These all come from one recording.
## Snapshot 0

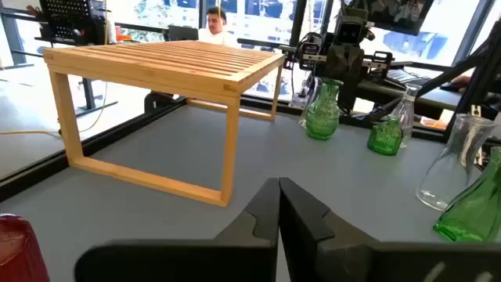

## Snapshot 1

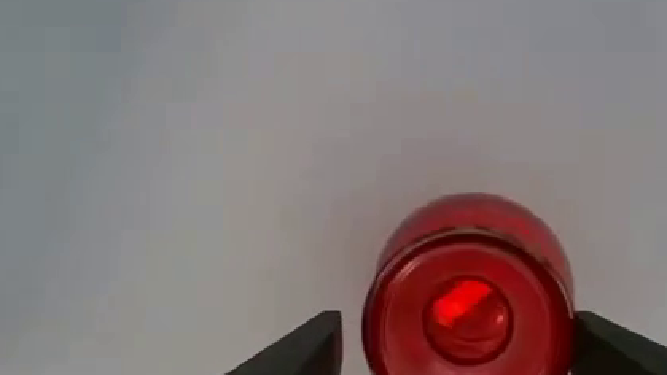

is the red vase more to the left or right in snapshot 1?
Right
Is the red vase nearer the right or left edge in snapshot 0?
Left
